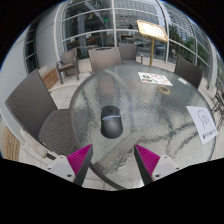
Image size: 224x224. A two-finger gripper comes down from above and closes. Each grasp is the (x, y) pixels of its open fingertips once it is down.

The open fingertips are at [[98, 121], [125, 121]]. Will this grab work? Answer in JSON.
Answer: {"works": true}

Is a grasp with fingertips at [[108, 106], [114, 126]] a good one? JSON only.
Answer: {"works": false, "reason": "finger_hits_object"}

